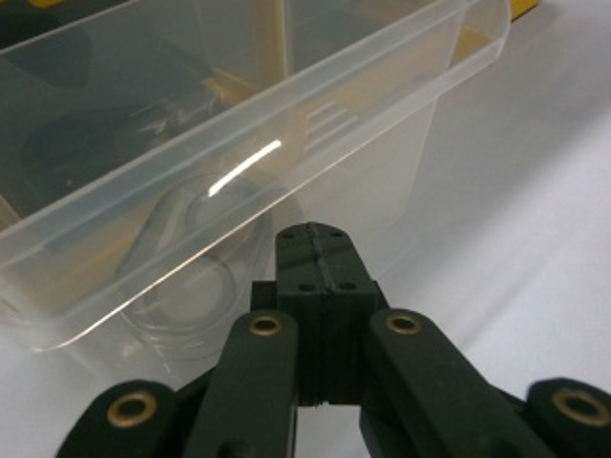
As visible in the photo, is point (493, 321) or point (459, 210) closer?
point (493, 321)

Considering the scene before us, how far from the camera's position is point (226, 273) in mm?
145

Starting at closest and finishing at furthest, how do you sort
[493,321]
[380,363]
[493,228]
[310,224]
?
[380,363] → [310,224] → [493,321] → [493,228]

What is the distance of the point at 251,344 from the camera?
66 mm

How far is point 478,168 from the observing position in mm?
207

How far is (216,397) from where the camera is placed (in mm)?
55

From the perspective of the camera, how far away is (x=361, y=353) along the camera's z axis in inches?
3.02

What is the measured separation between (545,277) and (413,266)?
4.9cm

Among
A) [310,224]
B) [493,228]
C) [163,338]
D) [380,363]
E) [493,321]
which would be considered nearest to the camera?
[380,363]

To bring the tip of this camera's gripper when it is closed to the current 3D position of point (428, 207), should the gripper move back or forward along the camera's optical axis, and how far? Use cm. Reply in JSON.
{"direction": "forward", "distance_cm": 7.9}

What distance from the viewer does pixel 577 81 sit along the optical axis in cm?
25.2

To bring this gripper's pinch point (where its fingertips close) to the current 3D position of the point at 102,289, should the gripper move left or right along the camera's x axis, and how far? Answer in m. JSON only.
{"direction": "left", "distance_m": 0.036}

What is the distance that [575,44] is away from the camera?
0.909ft

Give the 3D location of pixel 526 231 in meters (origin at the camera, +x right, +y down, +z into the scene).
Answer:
(0.092, 0.001, 0.181)

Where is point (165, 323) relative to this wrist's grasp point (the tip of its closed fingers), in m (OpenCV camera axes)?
(-0.049, 0.025, 0.023)

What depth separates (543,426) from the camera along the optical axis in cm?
5.6

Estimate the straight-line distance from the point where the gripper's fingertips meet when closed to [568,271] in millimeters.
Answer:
114

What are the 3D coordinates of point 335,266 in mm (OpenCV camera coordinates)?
(6, 8, 87)

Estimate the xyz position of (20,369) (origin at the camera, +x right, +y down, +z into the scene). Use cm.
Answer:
(-10.5, 5.2, 14.3)

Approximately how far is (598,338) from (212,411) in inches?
5.89

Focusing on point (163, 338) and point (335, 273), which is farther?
point (163, 338)

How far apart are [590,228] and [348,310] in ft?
0.50

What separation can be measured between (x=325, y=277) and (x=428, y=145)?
0.16 meters

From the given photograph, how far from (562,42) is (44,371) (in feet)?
1.12

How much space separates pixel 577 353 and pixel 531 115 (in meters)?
0.14

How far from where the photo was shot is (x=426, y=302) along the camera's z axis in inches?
6.32

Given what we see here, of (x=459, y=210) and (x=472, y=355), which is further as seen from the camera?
(x=459, y=210)
